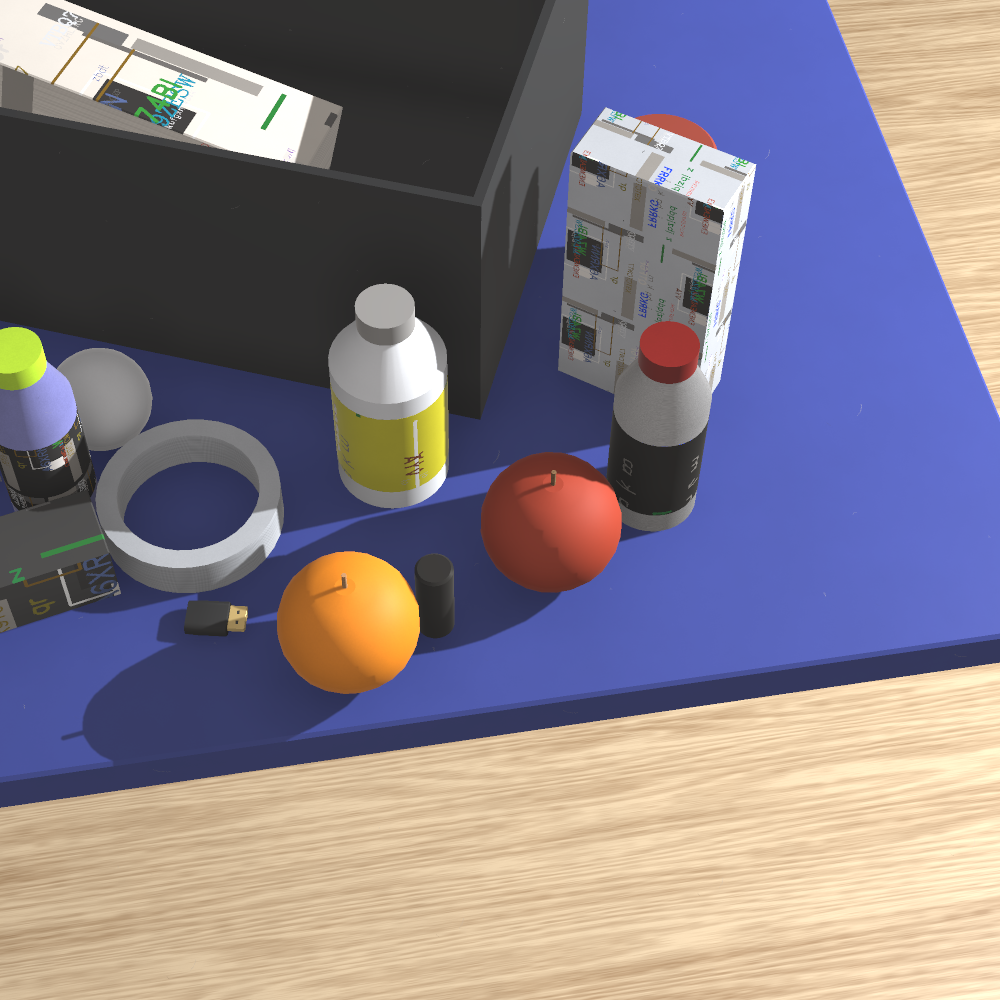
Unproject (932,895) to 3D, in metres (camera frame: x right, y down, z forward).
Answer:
(0.404, 0.370, 1.756)

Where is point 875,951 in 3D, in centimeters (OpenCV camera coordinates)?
(34.4, 41.4, 172.3)

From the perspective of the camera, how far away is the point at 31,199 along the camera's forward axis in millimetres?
1009

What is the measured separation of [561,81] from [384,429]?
0.26 meters

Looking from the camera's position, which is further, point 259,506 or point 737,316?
point 737,316

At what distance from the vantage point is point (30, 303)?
1.08 meters

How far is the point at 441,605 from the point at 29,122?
324mm

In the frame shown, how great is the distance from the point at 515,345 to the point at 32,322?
282mm

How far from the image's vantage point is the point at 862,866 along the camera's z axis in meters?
1.77

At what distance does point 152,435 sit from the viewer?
1.03 metres

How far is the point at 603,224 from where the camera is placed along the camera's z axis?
97.5 centimetres

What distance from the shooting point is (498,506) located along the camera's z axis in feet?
3.15

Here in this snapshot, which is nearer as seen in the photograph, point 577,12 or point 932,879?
point 577,12

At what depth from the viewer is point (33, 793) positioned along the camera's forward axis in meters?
0.95

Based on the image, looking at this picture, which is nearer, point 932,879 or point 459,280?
point 459,280

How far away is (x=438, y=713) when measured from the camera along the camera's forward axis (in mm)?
955

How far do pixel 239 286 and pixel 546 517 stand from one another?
221 mm
